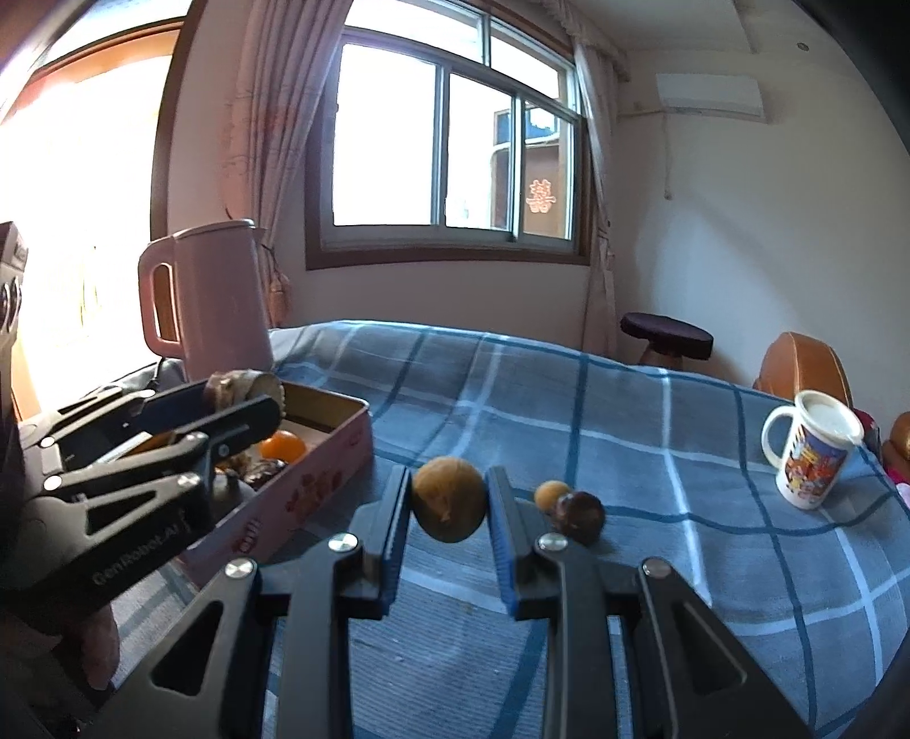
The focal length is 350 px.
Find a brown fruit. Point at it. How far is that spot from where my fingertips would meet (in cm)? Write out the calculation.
Where the fingertips would meet: pixel (447, 484), depth: about 12.9 cm
Brown fruit: pixel (449, 499), depth: about 10.4 cm
Forward = object depth - fingertip depth = 10.4 - 12.9 = -2.5 cm
Right of the fingertips: about 0.1 cm
Down from the fingertips: about -0.2 cm
Total distance = sqrt(forward^2 + right^2 + down^2) = sqrt((-2.5)^2 + 0.1^2 + (-0.2)^2) = 2.5 cm
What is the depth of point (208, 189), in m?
0.781
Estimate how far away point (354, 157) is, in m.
1.130
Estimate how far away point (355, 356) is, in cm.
45.4
